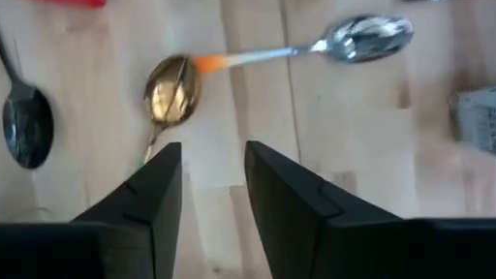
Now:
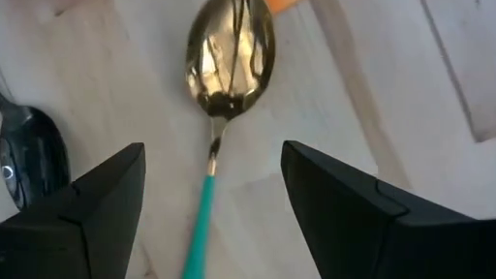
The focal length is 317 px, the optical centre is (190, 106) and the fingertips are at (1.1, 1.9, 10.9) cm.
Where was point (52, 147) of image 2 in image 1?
[46, 120]
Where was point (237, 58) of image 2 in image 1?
[174, 100]
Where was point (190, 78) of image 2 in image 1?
[145, 101]
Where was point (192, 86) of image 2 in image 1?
[145, 105]
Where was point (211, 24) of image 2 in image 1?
[164, 76]
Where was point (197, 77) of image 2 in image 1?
[148, 102]
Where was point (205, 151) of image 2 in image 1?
[145, 142]
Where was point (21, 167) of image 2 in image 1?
[21, 128]
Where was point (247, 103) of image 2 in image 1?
[175, 123]
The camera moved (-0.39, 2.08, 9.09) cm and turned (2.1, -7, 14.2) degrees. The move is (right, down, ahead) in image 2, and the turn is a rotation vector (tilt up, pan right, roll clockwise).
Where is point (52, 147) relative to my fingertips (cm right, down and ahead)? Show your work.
In image 1: (46, 120)
Lens distortion: small
With the camera's turn undone = (46, 120) rotated by (-2.1, 7, -14.2) degrees = (98, 160)
Disparity in x = 98 - 52 = 46 px
Pixels from centre = 98 - 190 = -92 px
Depth = (focal length × move right - pixels from centre × move ahead) / disparity = (317 × (-0.39) - (-92) × 9.09) / 46 = (-123.63 - (-836.28)) / 46 = 712.65 / 46 = 15.5 cm
Right of the camera = (x - centre x) × depth / focal length = (52 - 190) × 15.5 / 317 = -6.7 cm
Down from the camera = (y - centre y) × depth / focal length = (147 - 106) × 15.5 / 317 = 2.0 cm
From the fingertips = (right, down, depth) - fingertips = (-6.7, 2.0, 15.5) - (1.1, 1.9, 10.9) = (-7.8, 0.1, 4.6) cm
Between the fingers? no
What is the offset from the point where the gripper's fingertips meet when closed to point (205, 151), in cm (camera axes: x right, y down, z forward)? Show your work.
In image 1: (145, 142)
Lens distortion: small
With the camera's turn undone = (145, 142) rotated by (-2.1, 7, -14.2) degrees = (195, 159)
Disparity in x = 195 - 205 = -10 px
Pixels from centre = 195 - 190 = 5 px
Depth = (focal length × move right - pixels from centre × move ahead) / disparity = (317 × (-0.39) - 5 × 9.09) / (-10) = (-123.63 - 45.45) / (-10) = -169.08 / (-10) = 16.9 cm
Right of the camera = (x - centre x) × depth / focal length = (205 - 190) × 16.9 / 317 = 0.8 cm
Down from the camera = (y - centre y) × depth / focal length = (151 - 106) × 16.9 / 317 = 2.4 cm
From the fingertips = (right, down, depth) - fingertips = (0.8, 2.4, 16.9) - (1.1, 1.9, 10.9) = (-0.3, 0.5, 6.0) cm
Between the fingers? no
